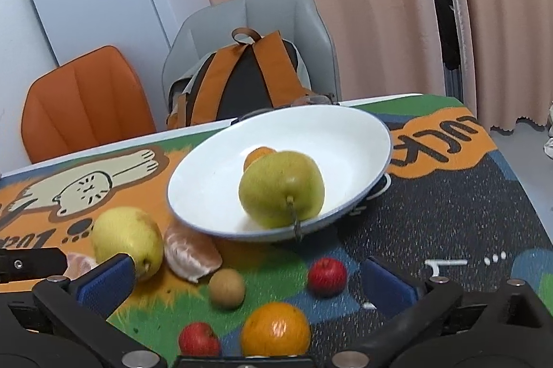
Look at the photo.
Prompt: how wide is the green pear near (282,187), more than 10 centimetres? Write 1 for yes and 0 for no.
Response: 0

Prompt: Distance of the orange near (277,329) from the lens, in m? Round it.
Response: 0.17 metres

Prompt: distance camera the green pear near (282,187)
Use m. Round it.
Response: 0.22 metres

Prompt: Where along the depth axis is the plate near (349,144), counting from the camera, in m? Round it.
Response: 0.33 metres

